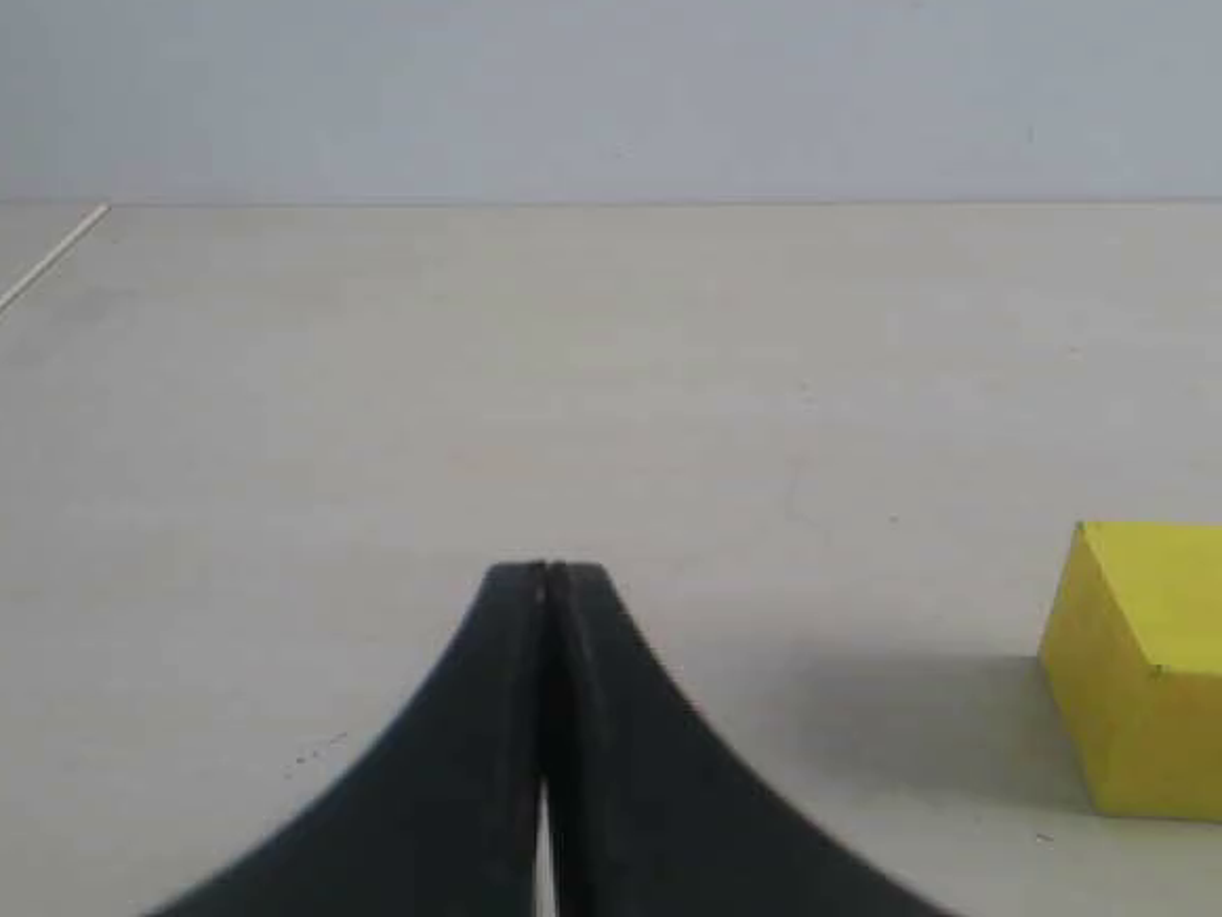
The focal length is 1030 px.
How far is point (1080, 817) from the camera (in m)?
0.294
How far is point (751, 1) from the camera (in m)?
0.599
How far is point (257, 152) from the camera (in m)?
0.680
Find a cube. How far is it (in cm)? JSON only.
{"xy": [1145, 669], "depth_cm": 27.1}
